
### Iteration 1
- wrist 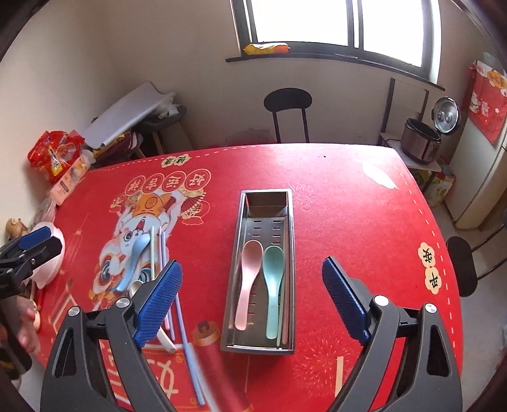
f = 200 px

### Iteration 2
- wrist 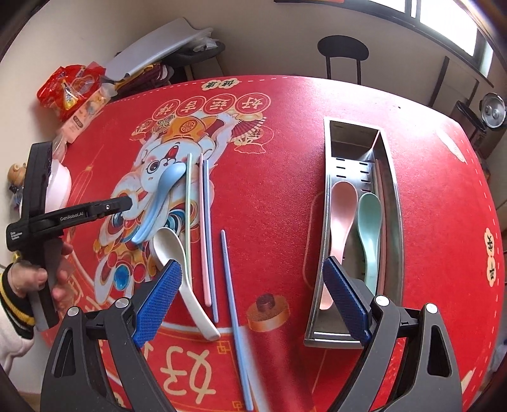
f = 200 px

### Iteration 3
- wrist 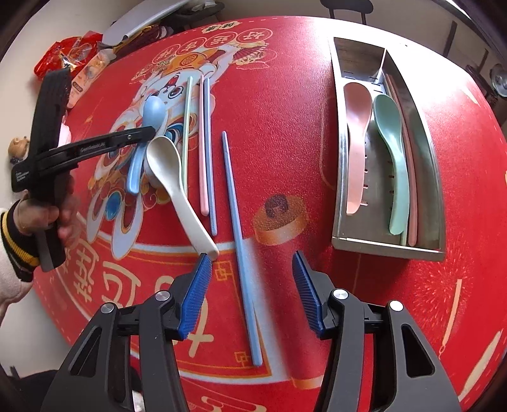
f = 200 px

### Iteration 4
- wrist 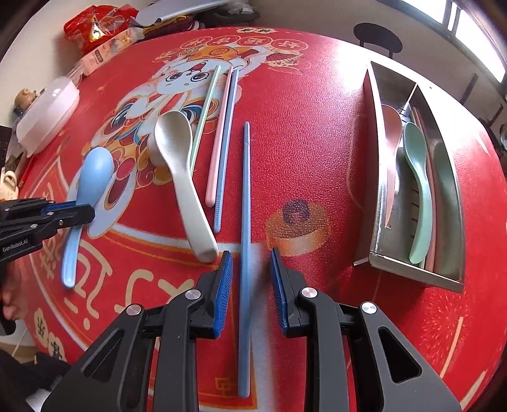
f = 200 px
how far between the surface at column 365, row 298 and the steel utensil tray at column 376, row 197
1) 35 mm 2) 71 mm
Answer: 2) 71 mm
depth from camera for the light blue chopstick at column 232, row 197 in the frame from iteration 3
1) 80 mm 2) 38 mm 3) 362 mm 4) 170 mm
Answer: 4) 170 mm
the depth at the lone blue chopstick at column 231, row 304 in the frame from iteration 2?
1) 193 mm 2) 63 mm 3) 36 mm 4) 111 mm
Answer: 1) 193 mm
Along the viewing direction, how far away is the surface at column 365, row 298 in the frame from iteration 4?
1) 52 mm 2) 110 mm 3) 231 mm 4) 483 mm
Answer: 2) 110 mm
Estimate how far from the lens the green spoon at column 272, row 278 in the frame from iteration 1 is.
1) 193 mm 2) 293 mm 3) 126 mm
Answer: 2) 293 mm
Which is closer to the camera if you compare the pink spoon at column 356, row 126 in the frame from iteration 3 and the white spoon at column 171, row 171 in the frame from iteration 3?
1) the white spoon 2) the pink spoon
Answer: 2) the pink spoon
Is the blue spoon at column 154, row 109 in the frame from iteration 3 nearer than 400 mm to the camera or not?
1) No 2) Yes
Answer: 2) Yes
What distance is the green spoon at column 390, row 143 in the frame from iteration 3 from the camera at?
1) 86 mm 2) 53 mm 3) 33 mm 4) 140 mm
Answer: 4) 140 mm
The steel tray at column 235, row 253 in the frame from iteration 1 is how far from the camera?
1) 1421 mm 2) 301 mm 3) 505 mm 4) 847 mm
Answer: 2) 301 mm
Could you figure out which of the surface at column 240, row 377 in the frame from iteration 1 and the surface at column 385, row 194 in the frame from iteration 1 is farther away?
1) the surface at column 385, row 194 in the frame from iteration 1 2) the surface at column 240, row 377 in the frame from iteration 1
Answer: 1) the surface at column 385, row 194 in the frame from iteration 1
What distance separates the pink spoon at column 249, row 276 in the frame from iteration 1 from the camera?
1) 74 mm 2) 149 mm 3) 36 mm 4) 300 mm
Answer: 4) 300 mm
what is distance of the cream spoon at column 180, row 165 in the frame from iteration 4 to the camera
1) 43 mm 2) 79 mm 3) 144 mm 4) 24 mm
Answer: 3) 144 mm
